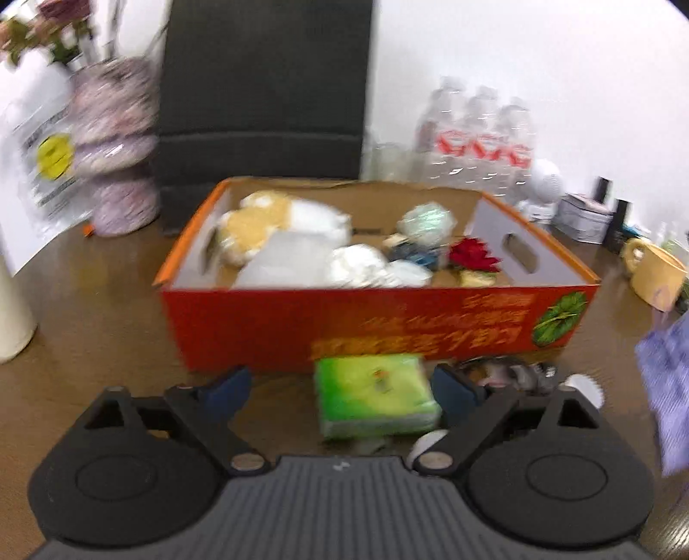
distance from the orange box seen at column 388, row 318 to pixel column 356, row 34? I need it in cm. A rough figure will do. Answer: 31 cm
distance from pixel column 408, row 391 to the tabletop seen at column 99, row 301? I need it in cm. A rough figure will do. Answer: 29 cm
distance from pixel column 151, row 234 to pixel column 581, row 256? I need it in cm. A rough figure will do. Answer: 67 cm
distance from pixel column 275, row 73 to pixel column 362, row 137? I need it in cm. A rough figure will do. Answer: 13 cm
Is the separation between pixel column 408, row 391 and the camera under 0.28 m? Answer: yes
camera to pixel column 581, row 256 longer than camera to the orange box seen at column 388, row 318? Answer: yes
